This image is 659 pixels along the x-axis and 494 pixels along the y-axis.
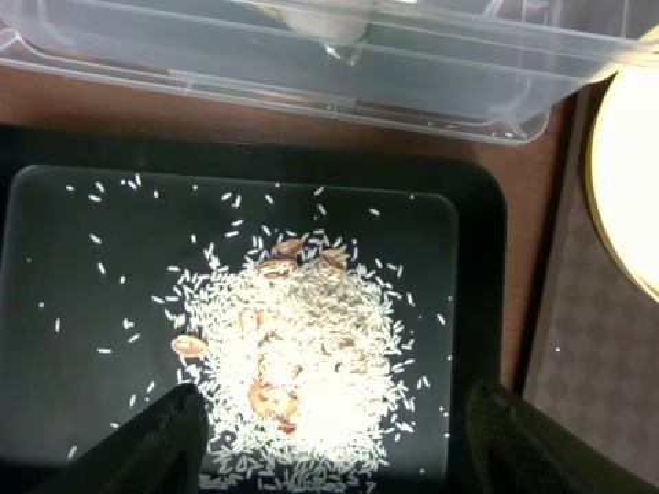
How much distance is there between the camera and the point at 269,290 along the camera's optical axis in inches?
9.52

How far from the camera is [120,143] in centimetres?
22.1

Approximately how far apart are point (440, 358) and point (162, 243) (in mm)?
164

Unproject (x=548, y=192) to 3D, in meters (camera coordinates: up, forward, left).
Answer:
(0.032, 0.257, -0.127)

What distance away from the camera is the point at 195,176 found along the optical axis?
246 mm

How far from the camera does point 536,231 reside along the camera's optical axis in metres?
0.255

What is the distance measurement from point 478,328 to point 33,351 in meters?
0.235

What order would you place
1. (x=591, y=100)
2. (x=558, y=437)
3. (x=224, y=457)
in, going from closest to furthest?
1. (x=558, y=437)
2. (x=224, y=457)
3. (x=591, y=100)

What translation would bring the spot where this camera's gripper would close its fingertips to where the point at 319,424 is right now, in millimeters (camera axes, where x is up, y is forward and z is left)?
(-61, 143, 5)

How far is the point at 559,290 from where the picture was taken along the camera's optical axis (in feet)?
0.825

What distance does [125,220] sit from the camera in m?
0.242

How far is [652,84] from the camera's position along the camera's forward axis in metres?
0.256

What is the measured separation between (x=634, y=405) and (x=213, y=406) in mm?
235

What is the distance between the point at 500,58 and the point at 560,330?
0.156m

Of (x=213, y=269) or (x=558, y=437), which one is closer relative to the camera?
(x=558, y=437)

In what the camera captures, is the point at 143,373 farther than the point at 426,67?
Yes

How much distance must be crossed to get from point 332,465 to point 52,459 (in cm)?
14.7

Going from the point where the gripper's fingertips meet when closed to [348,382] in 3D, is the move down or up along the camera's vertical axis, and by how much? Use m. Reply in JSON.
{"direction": "down", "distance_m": 0.039}

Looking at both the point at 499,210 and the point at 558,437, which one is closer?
the point at 558,437

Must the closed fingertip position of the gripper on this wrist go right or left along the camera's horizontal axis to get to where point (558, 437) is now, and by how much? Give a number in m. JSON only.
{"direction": "right", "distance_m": 0.035}

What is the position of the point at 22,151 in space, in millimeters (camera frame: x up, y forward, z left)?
(49, 227, 157)

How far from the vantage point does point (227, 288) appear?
241mm

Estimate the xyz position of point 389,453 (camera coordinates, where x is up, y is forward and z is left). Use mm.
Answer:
(-112, 240, -32)

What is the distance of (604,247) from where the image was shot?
0.838ft

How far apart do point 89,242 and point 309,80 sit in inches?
5.78

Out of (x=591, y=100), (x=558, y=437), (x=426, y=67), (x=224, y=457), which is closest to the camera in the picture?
(x=558, y=437)

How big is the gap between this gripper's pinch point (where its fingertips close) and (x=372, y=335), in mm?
151
